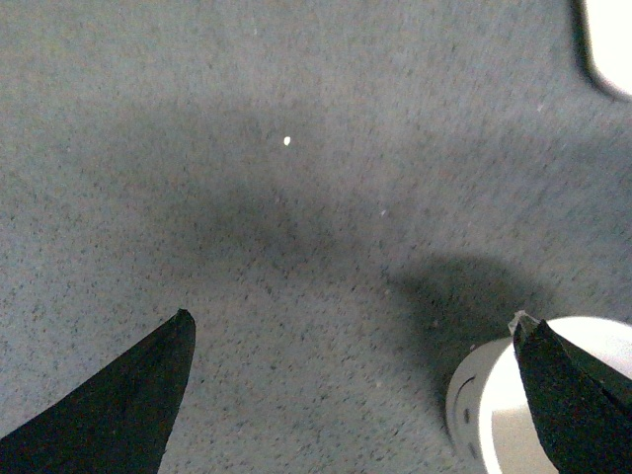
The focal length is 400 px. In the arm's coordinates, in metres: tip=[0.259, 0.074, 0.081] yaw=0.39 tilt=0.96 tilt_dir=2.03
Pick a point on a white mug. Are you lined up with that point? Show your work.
White mug: pixel (489, 404)
Where the gripper would land if lowered straight down: (346, 382)
Gap right in the image ≈ 0.055 m
Gap up in the image ≈ -0.015 m
Image right, in the arm's axes = (cos(yaw), sin(yaw)) = (cos(0.39), sin(0.39)) = (0.925, 0.380)
Image up, in the arm's axes = (-sin(yaw), cos(yaw)) = (-0.380, 0.925)
Move = gap right * image right + gap up * image up = 0.055 * (0.925, 0.380) + (-0.015) * (-0.380, 0.925) = (0.057, 0.007) m
New position = tip + move = (0.259, 0.074) + (0.057, 0.007) = (0.316, 0.081) m
Length of the move = sqrt(0.057^2 + 0.007^2) = 0.057 m
Lined up (within 0.02 m)? 0.057 >= 0.02, so no
